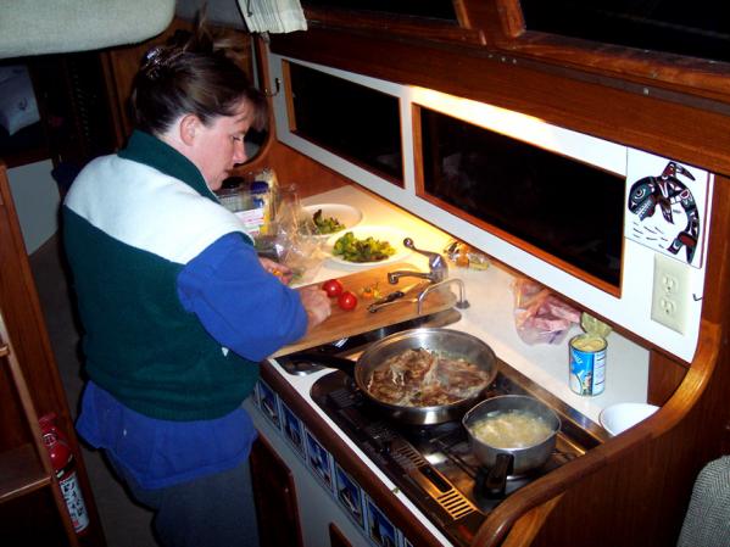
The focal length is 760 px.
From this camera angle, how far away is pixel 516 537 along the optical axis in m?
1.14

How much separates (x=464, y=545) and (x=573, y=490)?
8.3 inches

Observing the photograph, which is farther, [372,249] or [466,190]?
[372,249]

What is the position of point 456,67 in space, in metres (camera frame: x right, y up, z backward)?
(0.18, 0.40, -1.48)

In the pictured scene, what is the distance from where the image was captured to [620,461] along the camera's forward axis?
1.24 meters

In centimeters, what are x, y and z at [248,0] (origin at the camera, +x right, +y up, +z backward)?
(-32, 75, -209)

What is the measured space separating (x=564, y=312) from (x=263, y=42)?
133cm

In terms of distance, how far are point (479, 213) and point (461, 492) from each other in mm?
603

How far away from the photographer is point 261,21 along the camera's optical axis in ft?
6.81

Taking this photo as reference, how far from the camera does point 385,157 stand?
1993mm

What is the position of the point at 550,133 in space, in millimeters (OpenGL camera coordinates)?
(332, 251, -1357)

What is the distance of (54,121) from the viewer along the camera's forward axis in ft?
14.1

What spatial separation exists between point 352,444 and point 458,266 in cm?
86

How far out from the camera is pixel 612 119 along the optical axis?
1163 millimetres

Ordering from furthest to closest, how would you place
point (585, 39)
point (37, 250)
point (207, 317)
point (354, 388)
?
point (37, 250) → point (354, 388) → point (207, 317) → point (585, 39)

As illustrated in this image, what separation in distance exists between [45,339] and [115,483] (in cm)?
97

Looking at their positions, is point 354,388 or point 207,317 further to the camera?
point 354,388

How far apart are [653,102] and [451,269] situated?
1228mm

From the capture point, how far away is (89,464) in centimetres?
312

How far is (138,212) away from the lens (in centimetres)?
147

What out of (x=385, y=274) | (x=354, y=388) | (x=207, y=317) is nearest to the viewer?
(x=207, y=317)

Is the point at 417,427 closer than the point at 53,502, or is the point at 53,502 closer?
the point at 417,427

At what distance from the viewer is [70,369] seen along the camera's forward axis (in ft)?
12.4
